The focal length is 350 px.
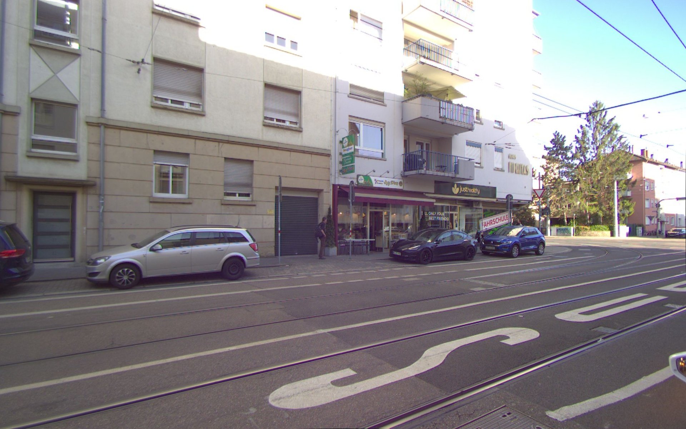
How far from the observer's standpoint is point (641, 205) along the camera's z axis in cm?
5820

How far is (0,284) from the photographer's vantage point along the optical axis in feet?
24.8

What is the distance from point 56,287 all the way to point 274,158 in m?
8.71

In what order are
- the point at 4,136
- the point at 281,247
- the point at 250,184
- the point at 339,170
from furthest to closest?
the point at 339,170 > the point at 281,247 > the point at 250,184 > the point at 4,136

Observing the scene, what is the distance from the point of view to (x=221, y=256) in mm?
10045

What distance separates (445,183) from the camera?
69.7 ft

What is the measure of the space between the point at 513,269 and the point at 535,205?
6103 centimetres

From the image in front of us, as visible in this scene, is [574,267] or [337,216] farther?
[337,216]

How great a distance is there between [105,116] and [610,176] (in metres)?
73.0

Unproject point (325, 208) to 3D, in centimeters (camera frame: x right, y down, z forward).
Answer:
(-93, -37, 1649)

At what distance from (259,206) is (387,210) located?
24.6ft

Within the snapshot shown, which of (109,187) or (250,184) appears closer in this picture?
(109,187)

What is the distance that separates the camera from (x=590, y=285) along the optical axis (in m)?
8.47

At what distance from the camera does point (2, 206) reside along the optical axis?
10.4 meters

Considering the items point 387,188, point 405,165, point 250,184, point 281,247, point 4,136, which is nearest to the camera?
point 4,136

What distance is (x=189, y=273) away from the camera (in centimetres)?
1054

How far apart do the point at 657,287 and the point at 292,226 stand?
12479 mm

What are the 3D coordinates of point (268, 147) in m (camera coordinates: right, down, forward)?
(-3.27, -2.83, 14.93)

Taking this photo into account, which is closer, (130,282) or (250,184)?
(130,282)

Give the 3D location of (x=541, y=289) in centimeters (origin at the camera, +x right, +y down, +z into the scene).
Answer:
(443, 156, 794)

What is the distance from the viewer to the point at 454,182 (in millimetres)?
21701

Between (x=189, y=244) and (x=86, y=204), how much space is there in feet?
15.4

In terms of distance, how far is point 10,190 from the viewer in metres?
10.5
